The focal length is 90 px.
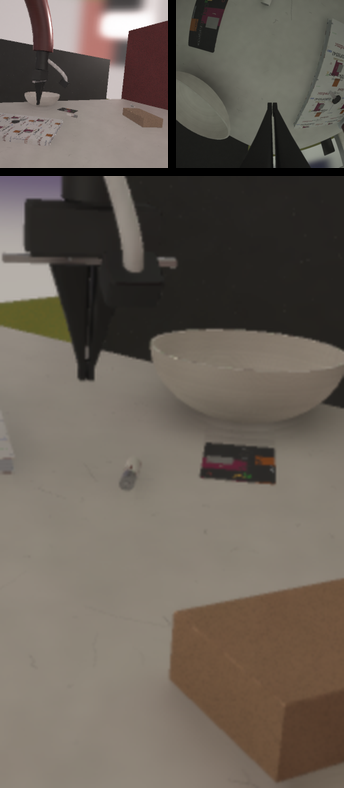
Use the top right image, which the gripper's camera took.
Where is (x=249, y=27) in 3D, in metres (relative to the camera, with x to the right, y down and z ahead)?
(-0.014, -0.068, 0.099)

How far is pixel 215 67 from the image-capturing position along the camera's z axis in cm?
13.3

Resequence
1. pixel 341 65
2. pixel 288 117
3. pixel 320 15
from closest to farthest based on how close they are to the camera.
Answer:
1. pixel 320 15
2. pixel 341 65
3. pixel 288 117

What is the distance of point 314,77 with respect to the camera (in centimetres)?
12.9

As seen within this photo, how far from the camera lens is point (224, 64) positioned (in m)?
0.13

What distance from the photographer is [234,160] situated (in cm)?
40.0

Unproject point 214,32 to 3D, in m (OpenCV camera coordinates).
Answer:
(-0.062, -0.068, 0.102)

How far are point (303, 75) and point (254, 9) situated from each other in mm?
115

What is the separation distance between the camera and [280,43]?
0.352 ft

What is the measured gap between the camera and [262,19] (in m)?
0.09

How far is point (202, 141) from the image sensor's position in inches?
13.00

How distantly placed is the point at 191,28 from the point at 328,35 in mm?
192

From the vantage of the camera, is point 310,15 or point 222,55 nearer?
point 310,15

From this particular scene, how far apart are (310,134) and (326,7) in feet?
1.10

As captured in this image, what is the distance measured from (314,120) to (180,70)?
31.0cm

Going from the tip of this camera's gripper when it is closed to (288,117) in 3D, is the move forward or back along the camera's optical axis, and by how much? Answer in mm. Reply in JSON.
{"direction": "forward", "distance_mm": 74}

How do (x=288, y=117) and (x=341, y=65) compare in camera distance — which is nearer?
(x=341, y=65)

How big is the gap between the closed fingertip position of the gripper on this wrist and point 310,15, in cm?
12.7

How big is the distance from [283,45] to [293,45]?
0.01 meters

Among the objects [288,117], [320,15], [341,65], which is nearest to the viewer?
[320,15]

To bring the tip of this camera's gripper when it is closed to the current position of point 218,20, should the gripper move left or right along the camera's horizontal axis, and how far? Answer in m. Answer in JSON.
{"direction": "left", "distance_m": 0.070}

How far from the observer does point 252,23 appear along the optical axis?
9.6cm

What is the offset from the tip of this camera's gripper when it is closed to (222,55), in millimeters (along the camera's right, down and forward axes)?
(-69, -67, 4)

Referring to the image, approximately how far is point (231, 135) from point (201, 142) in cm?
22.6

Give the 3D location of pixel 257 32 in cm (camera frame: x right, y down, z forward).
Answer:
(-0.3, -6.3, 10.2)

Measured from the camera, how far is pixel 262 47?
113 millimetres
